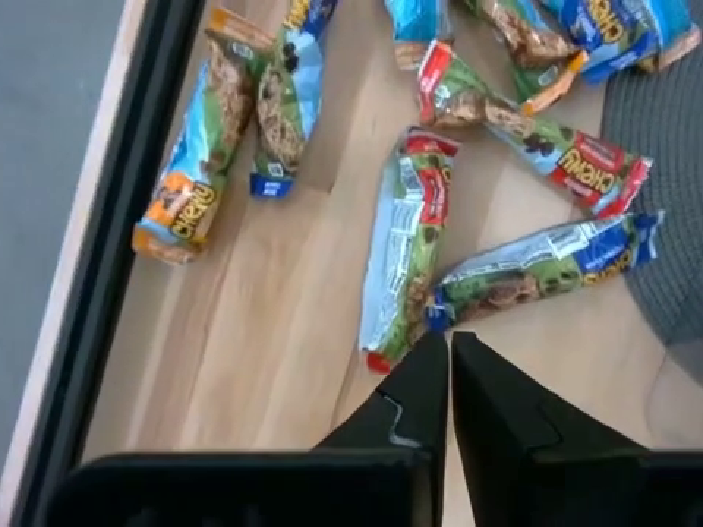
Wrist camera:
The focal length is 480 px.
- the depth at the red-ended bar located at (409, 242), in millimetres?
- Around 247 millimetres
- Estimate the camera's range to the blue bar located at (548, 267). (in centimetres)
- Around 25.0 centimetres
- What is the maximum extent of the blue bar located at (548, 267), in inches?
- Around 5.1 inches
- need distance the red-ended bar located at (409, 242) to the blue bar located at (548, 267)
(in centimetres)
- Around 7.5 centimetres
